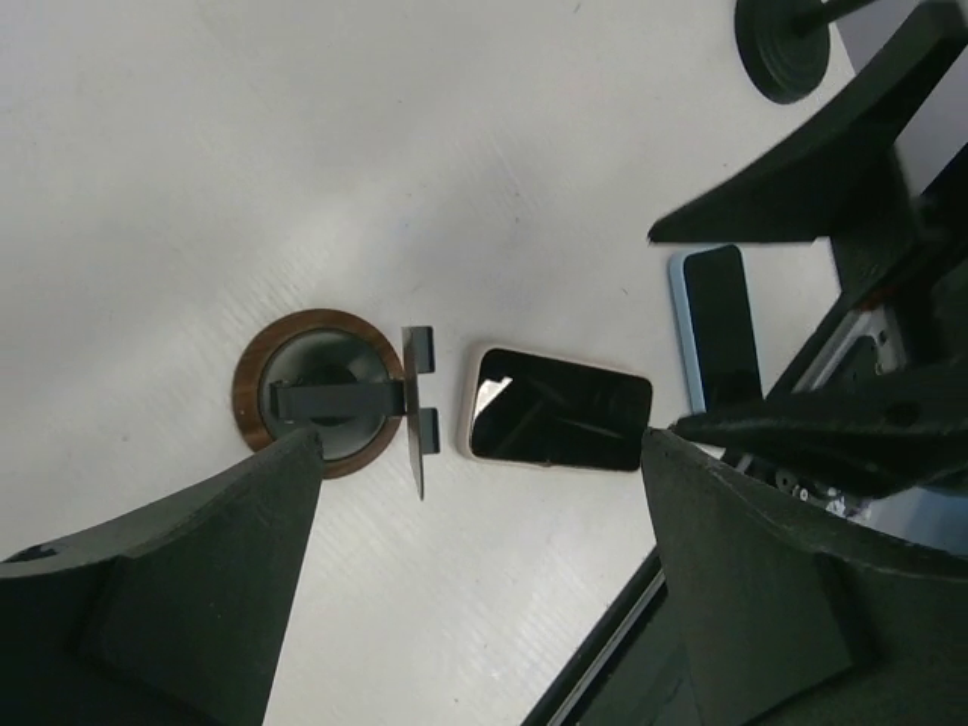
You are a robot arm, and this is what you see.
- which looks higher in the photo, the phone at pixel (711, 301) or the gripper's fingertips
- The phone at pixel (711, 301) is higher in the photo.
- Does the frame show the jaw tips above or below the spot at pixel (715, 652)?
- The jaw tips appear above the spot at pixel (715, 652) in the frame.
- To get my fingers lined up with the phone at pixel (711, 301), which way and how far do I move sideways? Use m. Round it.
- From here, 0.18 m to the right.
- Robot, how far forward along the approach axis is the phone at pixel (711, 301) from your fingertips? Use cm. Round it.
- About 26 cm along the axis.
